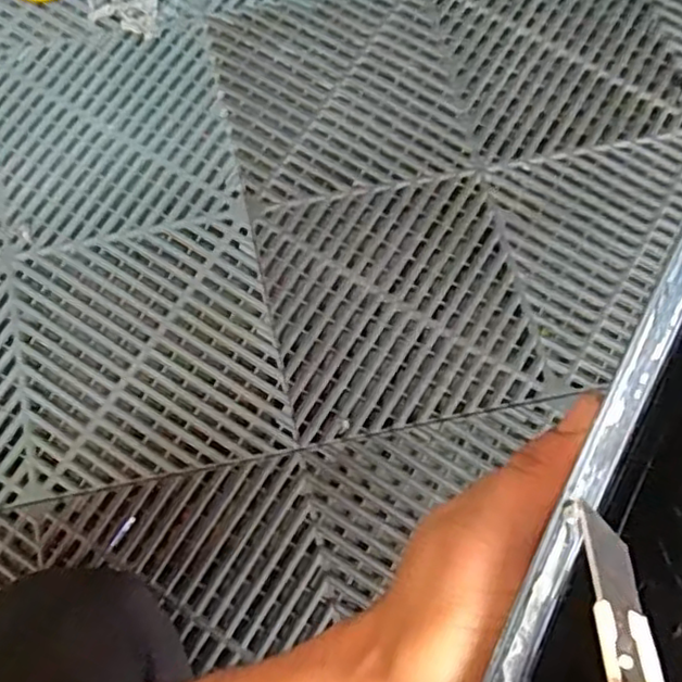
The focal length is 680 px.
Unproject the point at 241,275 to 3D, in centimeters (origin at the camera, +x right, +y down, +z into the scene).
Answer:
(-8.0, -5.2, 54.1)

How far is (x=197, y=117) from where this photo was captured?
574mm

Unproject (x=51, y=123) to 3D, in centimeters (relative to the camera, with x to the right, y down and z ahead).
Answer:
(-24.7, -18.7, 55.8)

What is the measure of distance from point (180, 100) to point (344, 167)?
0.15 meters

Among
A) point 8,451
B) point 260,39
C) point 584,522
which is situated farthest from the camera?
point 260,39

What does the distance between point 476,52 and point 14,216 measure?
420 mm

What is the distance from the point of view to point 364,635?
0.722 ft

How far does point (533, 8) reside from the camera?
642mm

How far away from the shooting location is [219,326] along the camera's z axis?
528 millimetres

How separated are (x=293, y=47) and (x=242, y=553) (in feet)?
1.41

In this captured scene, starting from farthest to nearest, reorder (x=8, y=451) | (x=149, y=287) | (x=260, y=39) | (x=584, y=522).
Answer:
(x=260, y=39), (x=149, y=287), (x=8, y=451), (x=584, y=522)

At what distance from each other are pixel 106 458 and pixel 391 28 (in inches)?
17.41

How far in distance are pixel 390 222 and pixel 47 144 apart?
0.970 feet

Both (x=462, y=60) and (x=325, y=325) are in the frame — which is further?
(x=462, y=60)

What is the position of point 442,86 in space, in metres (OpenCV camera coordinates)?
(0.084, -0.218, 0.608)

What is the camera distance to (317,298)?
0.54 meters

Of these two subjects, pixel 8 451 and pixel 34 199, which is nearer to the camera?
pixel 8 451

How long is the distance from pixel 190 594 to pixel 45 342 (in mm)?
221

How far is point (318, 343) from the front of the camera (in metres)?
0.53

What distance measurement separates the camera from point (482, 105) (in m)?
0.61

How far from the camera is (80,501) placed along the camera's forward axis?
1.558ft

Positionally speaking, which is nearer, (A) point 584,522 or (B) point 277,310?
(A) point 584,522

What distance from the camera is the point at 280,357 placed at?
1.732 feet
